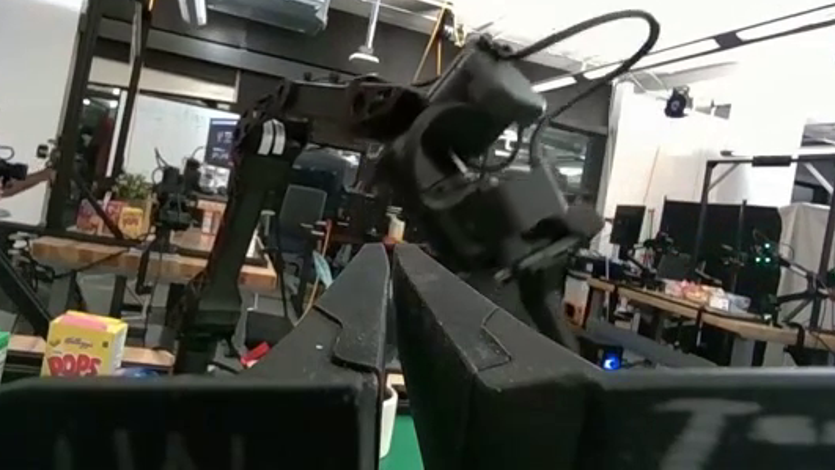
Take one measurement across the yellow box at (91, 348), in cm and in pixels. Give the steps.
Actual size: about 8.3 cm
Endpoints: (48, 341), (122, 354)
Size in pixels = sqrt((122 - 48)^2 + (354 - 341)^2) = 75 px
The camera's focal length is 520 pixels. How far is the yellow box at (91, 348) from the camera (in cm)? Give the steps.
Distance = focal length * actual size / size in pixels = 520 * 8.3 / 75 = 57.5 cm
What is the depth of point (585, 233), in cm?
37.0
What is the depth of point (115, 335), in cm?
58.3
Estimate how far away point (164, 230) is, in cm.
191.4
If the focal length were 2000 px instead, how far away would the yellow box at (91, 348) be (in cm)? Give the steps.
Distance = focal length * actual size / size in pixels = 2000 * 8.3 / 75 = 221.3 cm
